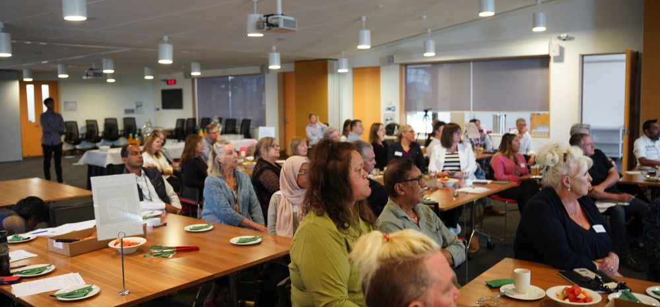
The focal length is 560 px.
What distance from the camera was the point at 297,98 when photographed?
1481 centimetres

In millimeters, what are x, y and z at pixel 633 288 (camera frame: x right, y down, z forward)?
(1382, 614, 2545)

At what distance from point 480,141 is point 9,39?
7601mm

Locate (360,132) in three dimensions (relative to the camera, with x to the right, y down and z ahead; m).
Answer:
(0.50, -0.35, 9.21)

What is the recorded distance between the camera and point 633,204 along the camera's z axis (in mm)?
5707

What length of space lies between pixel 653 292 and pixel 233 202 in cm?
308

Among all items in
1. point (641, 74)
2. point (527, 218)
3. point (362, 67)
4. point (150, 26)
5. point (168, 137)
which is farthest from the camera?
point (168, 137)

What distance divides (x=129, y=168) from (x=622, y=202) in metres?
4.69

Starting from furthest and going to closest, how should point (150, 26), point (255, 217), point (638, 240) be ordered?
point (150, 26), point (638, 240), point (255, 217)

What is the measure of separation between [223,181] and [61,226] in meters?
1.23

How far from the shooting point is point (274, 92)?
16.6 m

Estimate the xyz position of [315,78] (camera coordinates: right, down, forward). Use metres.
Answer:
(-0.38, -1.93, 14.32)

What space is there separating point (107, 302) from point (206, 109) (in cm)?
1733

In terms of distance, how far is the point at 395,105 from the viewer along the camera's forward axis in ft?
43.9

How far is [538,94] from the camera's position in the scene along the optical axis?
11398 millimetres

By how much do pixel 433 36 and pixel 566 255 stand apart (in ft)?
33.1

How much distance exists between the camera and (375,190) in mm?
4453

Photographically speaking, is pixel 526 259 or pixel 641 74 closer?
pixel 526 259

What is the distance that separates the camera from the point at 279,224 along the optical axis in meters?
4.03

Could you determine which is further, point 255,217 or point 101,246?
point 255,217

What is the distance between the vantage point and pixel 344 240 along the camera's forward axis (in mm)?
2229

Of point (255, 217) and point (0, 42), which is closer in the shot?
point (255, 217)

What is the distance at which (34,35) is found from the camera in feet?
27.4
